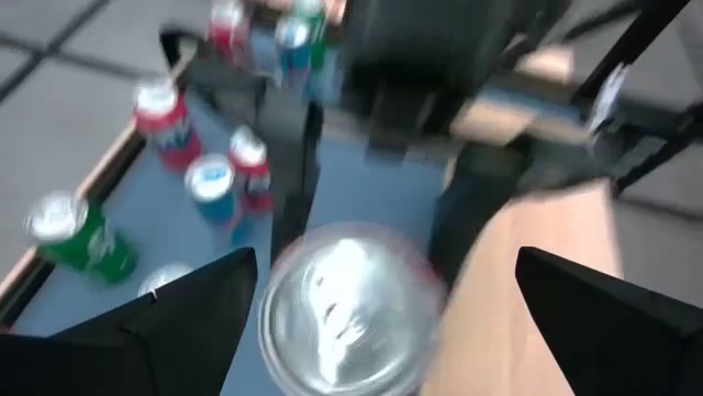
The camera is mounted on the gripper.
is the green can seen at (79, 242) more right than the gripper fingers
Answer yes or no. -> No.
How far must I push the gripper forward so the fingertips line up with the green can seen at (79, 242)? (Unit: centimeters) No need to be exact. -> Approx. 23 centimeters.
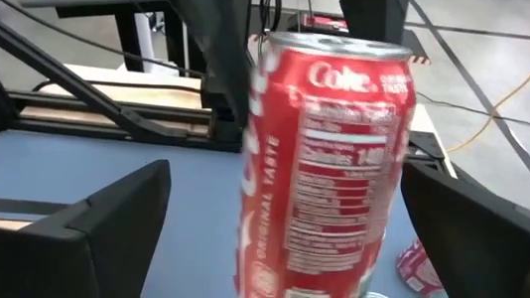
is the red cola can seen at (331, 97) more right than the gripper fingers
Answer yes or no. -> Yes.
